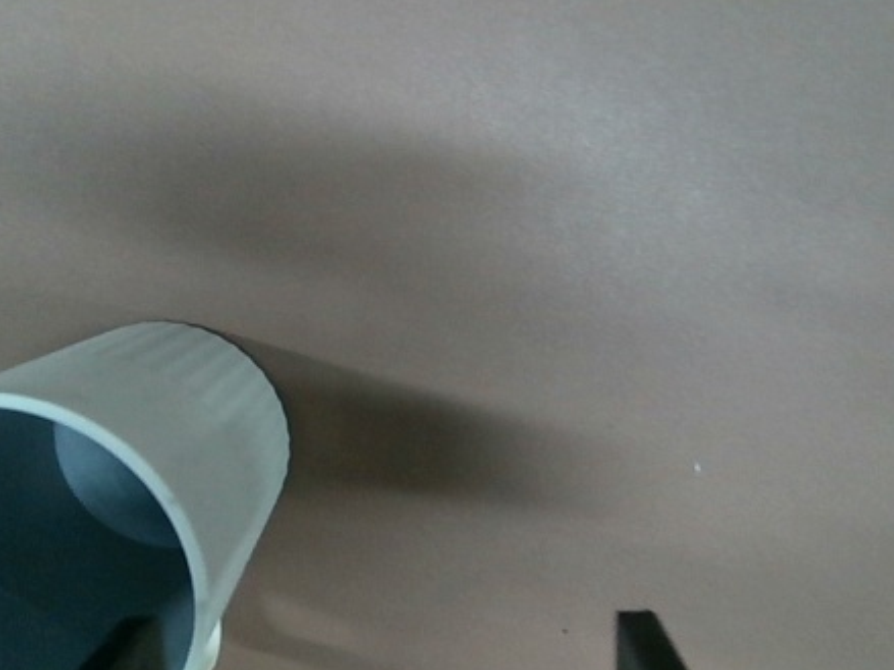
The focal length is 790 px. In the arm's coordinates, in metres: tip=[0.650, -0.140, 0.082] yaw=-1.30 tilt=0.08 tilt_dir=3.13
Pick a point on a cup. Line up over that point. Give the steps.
Cup: pixel (94, 487)
Going straight down, the gripper lands at: (413, 479)
Gap right in the picture: about -0.101 m
Gap up in the picture: about -0.002 m
Picture right, in the arm's axes = (cos(yaw), sin(yaw)) = (cos(-1.30), sin(-1.30)) = (0.267, -0.964)
Picture up, in the arm's axes = (-sin(yaw), cos(yaw)) = (0.964, 0.267)
Move = gap right * picture right + gap up * picture up = -0.101 * (0.267, -0.964) + (-0.002) * (0.964, 0.267) = (-0.029, 0.097) m
Goal = tip + move = (0.650, -0.140) + (-0.029, 0.097) = (0.621, -0.043) m
Distance to move = sqrt((-0.029)^2 + 0.097^2) = 0.101 m
Lined up already (within 0.02 m)? 0.101 >= 0.02, so no
